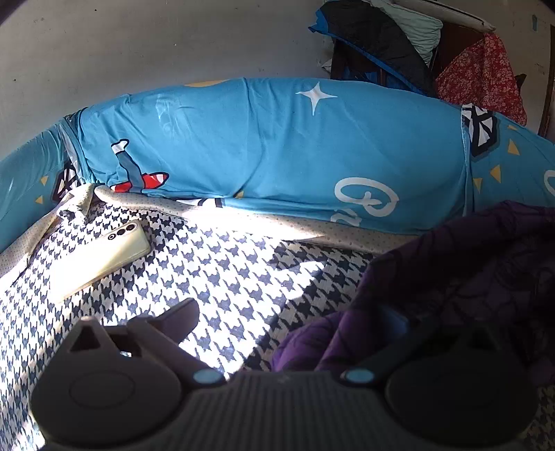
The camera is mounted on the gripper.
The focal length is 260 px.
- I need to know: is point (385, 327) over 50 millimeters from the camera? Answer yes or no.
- yes
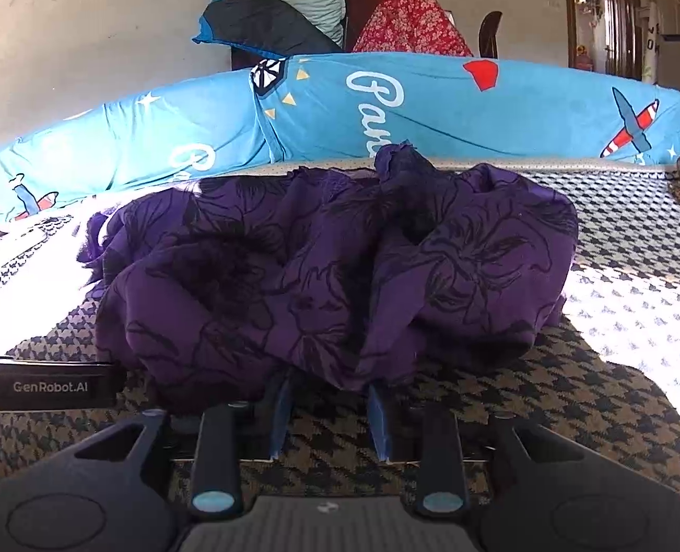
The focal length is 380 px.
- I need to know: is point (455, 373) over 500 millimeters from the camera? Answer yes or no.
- no
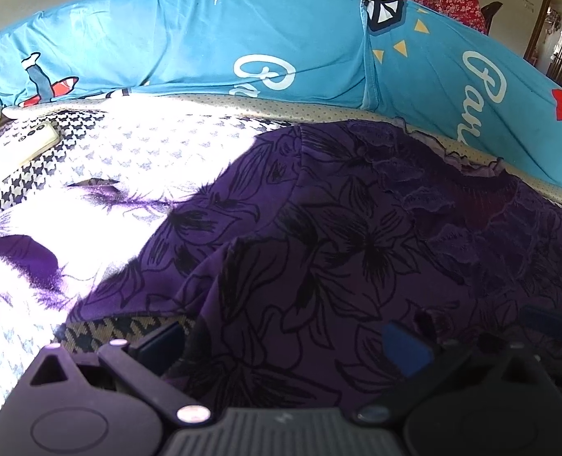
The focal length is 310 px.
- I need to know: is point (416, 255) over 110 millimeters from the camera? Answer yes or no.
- yes
